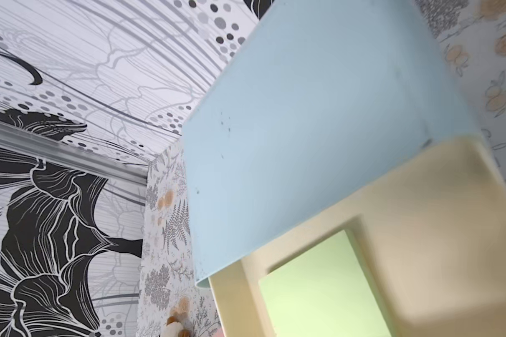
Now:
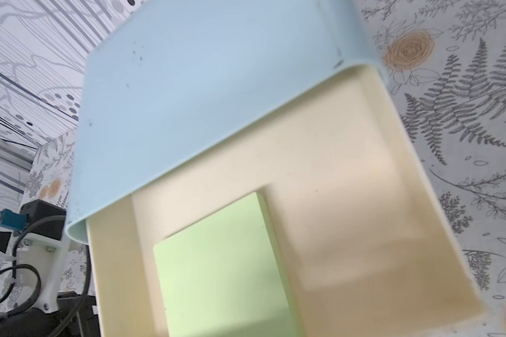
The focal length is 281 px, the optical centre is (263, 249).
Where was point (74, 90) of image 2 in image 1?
[172, 108]
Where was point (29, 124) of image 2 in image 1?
[141, 146]
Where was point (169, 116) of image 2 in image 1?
[314, 147]
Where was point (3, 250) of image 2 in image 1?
[139, 256]
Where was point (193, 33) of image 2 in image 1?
[325, 49]
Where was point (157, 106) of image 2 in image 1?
[296, 137]
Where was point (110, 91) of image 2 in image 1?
[240, 126]
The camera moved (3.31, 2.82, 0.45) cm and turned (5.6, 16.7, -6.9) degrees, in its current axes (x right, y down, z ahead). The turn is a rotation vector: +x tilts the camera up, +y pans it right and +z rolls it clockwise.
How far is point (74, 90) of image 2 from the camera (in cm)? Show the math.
In image 1: (172, 108)
Lens distortion: small, but non-square pixels can throw off triangulation
Depth: about 48.9 cm
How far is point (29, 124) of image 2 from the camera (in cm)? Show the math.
In image 1: (141, 146)
Lens distortion: small, but non-square pixels can throw off triangulation
Depth: about 56.8 cm
